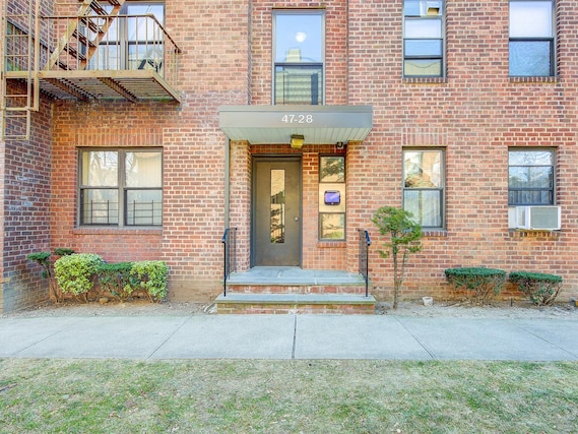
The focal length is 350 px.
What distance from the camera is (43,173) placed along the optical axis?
6.78 metres

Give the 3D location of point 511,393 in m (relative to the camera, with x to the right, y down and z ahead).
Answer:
(2.10, 1.67, 3.22)

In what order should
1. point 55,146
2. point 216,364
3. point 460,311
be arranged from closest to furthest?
point 216,364
point 460,311
point 55,146

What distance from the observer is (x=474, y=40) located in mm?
6581

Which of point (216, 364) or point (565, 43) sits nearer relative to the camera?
point (216, 364)

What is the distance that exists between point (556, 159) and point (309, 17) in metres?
5.66

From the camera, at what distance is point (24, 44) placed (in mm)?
6285

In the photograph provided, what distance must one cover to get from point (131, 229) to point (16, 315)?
227cm

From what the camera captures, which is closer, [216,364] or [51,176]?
[216,364]

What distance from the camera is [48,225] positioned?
692 centimetres

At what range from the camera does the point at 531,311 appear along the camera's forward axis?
19.4 ft

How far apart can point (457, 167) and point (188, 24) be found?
5900 millimetres

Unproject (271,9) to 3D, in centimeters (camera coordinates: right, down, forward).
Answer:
(-35, -425, 713)

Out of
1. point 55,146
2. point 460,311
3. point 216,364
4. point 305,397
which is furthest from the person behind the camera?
point 55,146

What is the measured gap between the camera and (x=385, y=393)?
128 inches

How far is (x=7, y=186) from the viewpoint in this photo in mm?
5982

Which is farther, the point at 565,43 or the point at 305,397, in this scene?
the point at 565,43

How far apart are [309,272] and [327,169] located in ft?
7.21

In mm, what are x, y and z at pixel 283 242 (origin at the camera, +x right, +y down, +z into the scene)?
(-105, 555, 7568)

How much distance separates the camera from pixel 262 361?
3990 mm

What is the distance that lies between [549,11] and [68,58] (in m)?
9.50

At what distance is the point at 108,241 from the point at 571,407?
7.35m

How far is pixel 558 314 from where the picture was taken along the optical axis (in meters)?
5.76
